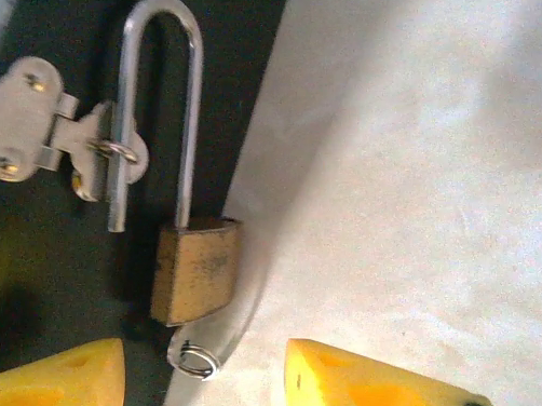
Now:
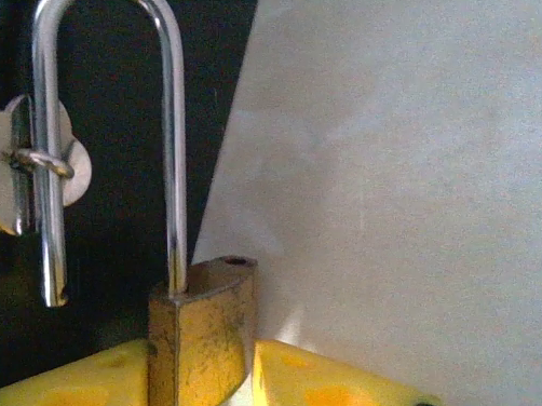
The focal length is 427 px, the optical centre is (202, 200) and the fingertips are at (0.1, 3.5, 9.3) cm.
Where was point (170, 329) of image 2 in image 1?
[172, 251]
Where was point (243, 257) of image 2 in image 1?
[237, 218]
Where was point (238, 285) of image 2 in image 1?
[224, 232]
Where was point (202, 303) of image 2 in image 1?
[197, 237]
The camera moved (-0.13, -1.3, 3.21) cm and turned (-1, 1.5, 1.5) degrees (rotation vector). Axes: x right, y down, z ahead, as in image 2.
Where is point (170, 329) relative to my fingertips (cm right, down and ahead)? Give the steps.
Same point in image 1: (172, 251)
Lens distortion: small
Corrected for the turn = (172, 251) rotated by (1, -1.5, -1.5) degrees = (162, 244)
Parallax in y = 244 - 329 = -85 px
Pixels from centre = 244 - 200 = 44 px
Depth = (focal length * move down - pixels from centre * move ahead) / parallax = (427 * (-1.3) - 44 * 3.21) / (-85) = (-555.1 - 141.24) / (-85) = -696.34 / (-85) = 8.2 cm
Right of the camera = (x - centre x) * depth / focal length = (170 - 202) * 8.2 / 427 = -0.6 cm
Down from the camera = (y - centre y) * depth / focal length = (329 - 200) * 8.2 / 427 = 2.5 cm
From the fingertips = (right, down, depth) - fingertips = (-0.6, 2.5, 8.2) - (0.1, 3.5, 9.3) = (-0.7, -1.0, -1.1) cm
Between the fingers? maybe
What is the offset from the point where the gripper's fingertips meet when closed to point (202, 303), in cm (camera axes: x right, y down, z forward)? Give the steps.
Same point in image 1: (197, 237)
Lens distortion: small
Corrected for the turn = (197, 237) rotated by (1, -1.5, -1.5) degrees = (187, 230)
Parallax in y = 230 - 303 = -73 px
Pixels from centre = 230 - 200 = 30 px
Depth = (focal length * move down - pixels from centre * move ahead) / parallax = (427 * (-1.3) - 30 * 3.21) / (-73) = (-555.1 - 96.3) / (-73) = -651.4 / (-73) = 8.9 cm
Right of the camera = (x - centre x) * depth / focal length = (202 - 202) * 8.9 / 427 = 0.0 cm
Down from the camera = (y - centre y) * depth / focal length = (303 - 200) * 8.9 / 427 = 2.1 cm
From the fingertips = (right, down, depth) - fingertips = (0.0, 2.1, 8.9) - (0.1, 3.5, 9.3) = (-0.1, -1.4, -0.4) cm
Between the fingers? maybe
